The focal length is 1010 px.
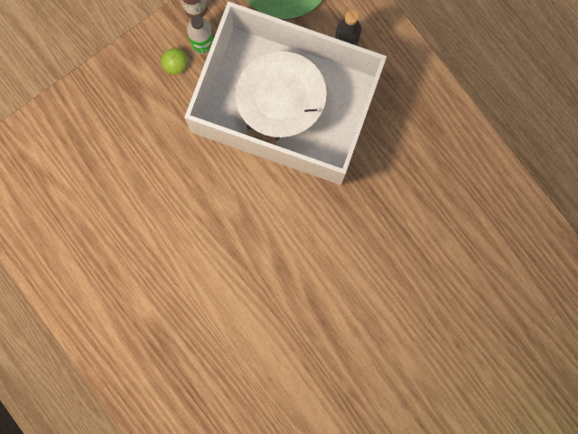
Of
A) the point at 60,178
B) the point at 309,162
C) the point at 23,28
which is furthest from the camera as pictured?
the point at 23,28

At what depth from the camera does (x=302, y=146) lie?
2541 mm

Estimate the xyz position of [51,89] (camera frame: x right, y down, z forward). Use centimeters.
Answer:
(-59.9, -32.1, 255.6)

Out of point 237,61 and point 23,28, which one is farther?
point 23,28

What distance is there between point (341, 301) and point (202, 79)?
0.639 m

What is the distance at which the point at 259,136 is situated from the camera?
2459mm

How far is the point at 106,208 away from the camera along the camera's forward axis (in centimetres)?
252.1

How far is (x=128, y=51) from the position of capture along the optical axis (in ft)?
8.432

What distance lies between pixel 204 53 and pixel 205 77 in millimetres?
174

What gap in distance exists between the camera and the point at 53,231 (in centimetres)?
251.3

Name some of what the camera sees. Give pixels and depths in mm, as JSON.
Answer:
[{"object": "bottle", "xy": [200, 34], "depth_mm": 2431}]

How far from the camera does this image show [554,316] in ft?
8.193

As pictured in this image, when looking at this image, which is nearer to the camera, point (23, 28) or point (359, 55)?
point (359, 55)

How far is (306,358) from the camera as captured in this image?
2.480 meters

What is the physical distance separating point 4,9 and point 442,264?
1.781 m

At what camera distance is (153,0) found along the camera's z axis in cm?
338.6

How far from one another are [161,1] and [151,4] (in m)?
0.035

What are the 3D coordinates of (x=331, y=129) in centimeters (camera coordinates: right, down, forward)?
(10.8, -21.9, 254.7)
